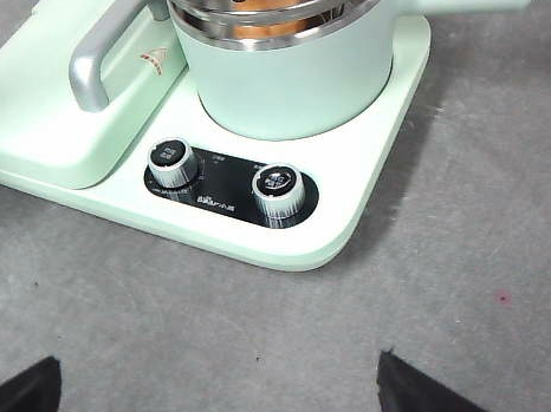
Measure how far the lid sits above or below the gripper's centerline in the wrist view.
A. 94 millimeters up
B. 94 millimeters down
A. 94 millimeters up
Estimate the left/right move needed to align the gripper with the lid.
A. 23 millimeters left
B. 23 millimeters right
B. 23 millimeters right
Along the direction of approach, how far does the lid lie ahead of the tips?
A. 560 millimeters
B. 133 millimeters
C. 273 millimeters
D. 65 millimeters
C. 273 millimeters
